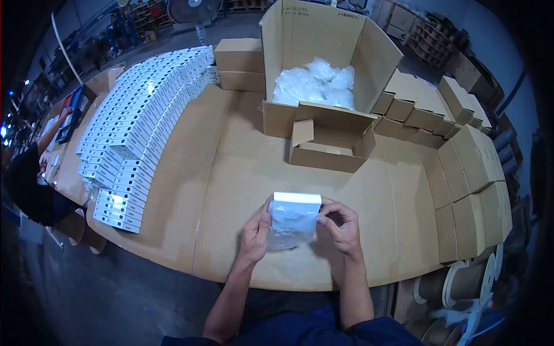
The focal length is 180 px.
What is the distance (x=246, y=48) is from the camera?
497 mm

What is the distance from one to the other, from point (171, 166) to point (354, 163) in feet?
1.854

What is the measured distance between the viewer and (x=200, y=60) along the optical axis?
552 mm

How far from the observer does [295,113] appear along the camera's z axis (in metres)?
0.450

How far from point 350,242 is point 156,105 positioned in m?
0.660

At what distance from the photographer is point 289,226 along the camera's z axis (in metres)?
0.337

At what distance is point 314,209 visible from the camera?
1.023 feet

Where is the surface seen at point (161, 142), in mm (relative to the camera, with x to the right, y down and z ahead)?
(-387, -109, 526)

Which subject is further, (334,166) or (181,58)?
(181,58)

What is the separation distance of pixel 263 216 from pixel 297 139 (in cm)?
22.5

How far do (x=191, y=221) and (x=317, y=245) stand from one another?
35.3cm

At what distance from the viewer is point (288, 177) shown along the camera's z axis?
513mm

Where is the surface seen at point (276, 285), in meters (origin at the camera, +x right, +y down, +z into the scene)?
(0.008, 0.286, 0.389)

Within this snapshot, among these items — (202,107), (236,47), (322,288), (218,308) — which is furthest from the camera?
(202,107)

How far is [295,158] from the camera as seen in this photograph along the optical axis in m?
0.498

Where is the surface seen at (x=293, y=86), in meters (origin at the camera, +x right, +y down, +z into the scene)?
(0.065, -0.275, 0.511)

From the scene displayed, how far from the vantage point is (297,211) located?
12.32 inches

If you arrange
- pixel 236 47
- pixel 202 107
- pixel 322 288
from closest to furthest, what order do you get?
pixel 322 288 < pixel 236 47 < pixel 202 107

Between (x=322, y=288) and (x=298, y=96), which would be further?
(x=298, y=96)

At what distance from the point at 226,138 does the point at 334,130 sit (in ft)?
1.208

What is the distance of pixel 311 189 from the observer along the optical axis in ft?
1.638

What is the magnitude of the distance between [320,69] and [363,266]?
0.618 metres

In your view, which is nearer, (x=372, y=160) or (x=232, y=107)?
(x=372, y=160)
